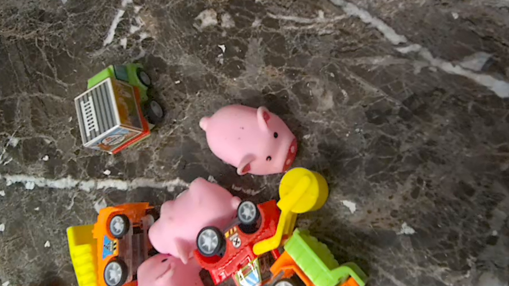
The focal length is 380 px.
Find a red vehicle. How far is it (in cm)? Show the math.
Pixel: (228, 257)
Edges: (209, 272), (278, 226)
Size in the image = √((278 − 209)² + (272 − 226)²) = 83 px
Real size ≈ 3.9 cm
Distance from the camera = focal length × real size / size in the image = 380 × 3.9 / 83 = 17.9 cm
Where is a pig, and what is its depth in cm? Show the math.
Pixel: (250, 139)
Edges: (206, 138), (296, 141)
Size in the image = √((296 − 206)² + (141 − 138)²) = 90 px
Real size ≈ 4.7 cm
Distance from the camera = focal length × real size / size in the image = 380 × 4.7 / 90 = 19.8 cm
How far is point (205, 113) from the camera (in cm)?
23.0
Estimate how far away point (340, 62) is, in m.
0.208
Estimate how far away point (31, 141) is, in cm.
27.1
